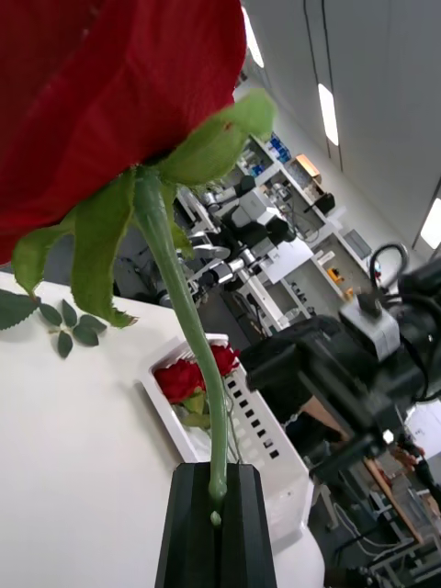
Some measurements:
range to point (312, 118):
5.70 m
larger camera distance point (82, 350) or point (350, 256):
point (350, 256)
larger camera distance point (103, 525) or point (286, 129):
point (286, 129)
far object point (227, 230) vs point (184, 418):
point (227, 230)
